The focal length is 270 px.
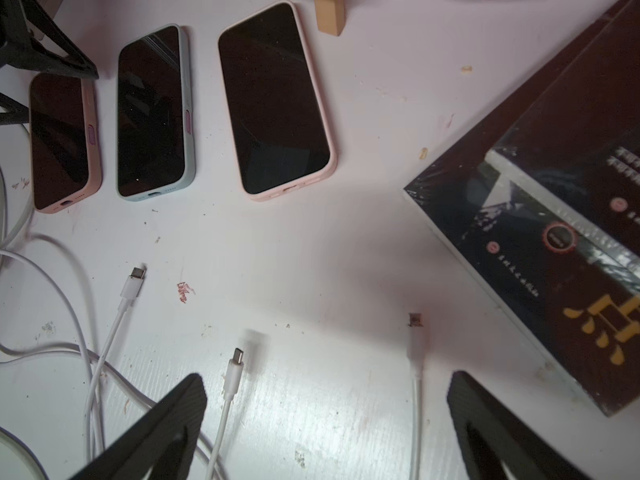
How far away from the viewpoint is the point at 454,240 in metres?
0.157

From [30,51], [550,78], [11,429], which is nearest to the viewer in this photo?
[550,78]

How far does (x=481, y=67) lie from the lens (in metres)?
0.179

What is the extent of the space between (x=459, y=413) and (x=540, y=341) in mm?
85

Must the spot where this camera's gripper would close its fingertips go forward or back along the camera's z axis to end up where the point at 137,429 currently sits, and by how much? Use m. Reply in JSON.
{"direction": "back", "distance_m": 0.025}

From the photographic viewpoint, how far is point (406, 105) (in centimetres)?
18.9

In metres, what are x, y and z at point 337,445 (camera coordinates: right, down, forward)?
(0.011, 0.119, 0.169)

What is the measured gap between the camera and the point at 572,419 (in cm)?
14.3

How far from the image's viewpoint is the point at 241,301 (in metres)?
0.198

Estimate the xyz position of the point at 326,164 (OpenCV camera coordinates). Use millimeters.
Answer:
(4, -49, 186)

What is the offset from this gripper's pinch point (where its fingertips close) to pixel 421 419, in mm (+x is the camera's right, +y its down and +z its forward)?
(58, 49, 64)

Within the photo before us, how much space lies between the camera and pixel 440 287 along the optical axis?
0.168 meters

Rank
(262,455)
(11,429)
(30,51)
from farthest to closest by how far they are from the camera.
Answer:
(11,429)
(30,51)
(262,455)

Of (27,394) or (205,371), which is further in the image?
(27,394)

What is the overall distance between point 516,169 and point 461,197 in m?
0.029

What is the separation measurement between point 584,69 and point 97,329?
36.7cm

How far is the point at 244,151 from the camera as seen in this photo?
20.4cm

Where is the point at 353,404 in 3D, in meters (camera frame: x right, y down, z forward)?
(0.021, 0.096, 0.170)

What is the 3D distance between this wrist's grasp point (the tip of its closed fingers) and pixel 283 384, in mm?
99

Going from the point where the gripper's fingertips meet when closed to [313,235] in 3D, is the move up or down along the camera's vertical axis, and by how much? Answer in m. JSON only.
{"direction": "up", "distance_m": 0.053}

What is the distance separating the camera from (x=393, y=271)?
176mm

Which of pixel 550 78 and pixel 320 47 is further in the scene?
pixel 320 47

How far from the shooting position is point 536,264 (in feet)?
0.473

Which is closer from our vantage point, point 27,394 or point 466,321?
point 466,321

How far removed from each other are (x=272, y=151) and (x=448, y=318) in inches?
6.24

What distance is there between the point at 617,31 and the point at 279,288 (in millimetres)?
233

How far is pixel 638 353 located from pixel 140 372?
306mm
